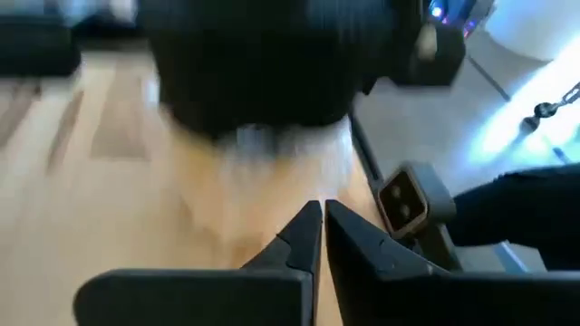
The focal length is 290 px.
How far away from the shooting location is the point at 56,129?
22.8cm

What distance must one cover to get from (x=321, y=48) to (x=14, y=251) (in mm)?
211

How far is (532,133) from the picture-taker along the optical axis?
6.005 ft

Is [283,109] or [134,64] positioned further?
[134,64]

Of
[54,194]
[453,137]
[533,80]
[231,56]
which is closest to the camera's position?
[231,56]

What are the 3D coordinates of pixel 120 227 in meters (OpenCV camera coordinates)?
(-0.114, 0.041, 0.192)

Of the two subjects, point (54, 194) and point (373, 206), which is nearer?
point (54, 194)

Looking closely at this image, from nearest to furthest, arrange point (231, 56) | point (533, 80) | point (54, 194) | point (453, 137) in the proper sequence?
point (231, 56), point (54, 194), point (453, 137), point (533, 80)

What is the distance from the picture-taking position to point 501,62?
2.476 m

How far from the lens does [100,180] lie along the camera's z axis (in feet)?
0.688

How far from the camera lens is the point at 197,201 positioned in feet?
0.715

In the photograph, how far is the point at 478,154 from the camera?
155.7 cm

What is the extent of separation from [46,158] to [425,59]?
0.833ft

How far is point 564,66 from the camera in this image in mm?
2498

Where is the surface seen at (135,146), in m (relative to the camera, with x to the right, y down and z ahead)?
(-0.127, -0.016, 0.236)

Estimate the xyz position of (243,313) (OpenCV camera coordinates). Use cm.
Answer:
(-0.6, 1.9, 3.8)

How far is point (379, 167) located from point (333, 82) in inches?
9.00

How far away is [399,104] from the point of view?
1681 millimetres

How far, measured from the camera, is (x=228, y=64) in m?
0.067

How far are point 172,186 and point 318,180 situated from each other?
0.392ft

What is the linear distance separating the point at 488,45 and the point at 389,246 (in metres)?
3.317

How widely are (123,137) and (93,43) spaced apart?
13.5 cm

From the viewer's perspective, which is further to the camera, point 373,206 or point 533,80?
point 533,80
